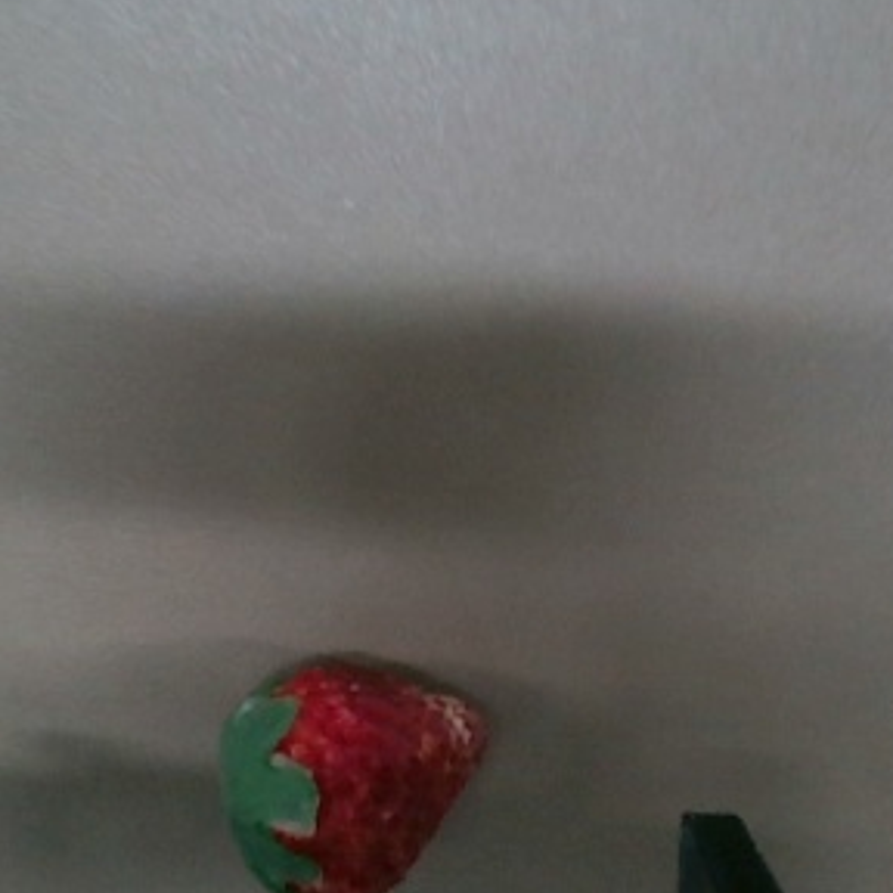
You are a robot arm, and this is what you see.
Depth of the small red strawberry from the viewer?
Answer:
About 15.4 centimeters
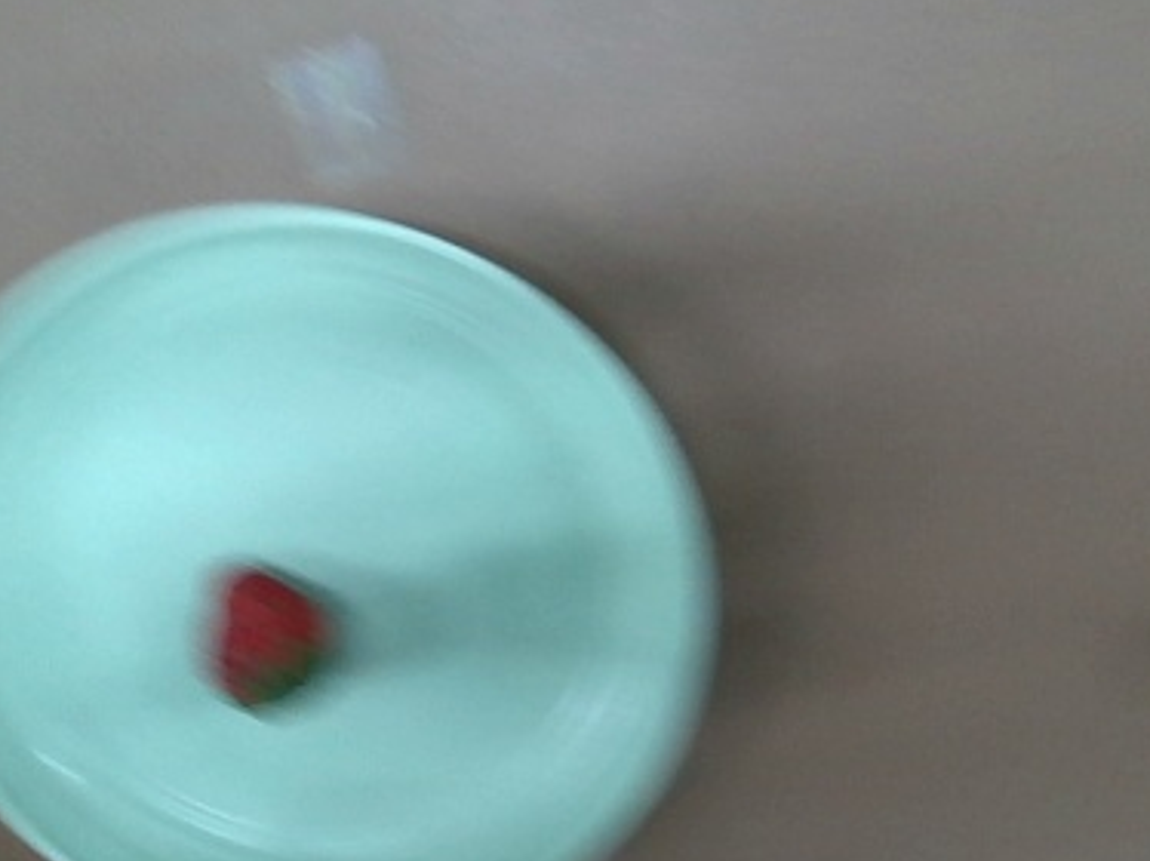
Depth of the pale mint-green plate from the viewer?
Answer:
About 29.8 centimeters
